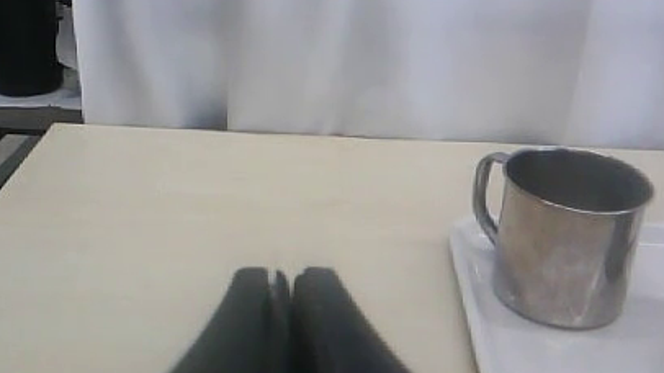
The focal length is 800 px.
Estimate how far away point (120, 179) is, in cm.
67.8
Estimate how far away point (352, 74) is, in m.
0.73
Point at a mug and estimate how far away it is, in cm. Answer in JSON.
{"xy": [563, 238], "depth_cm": 47.7}
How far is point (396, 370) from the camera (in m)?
0.09
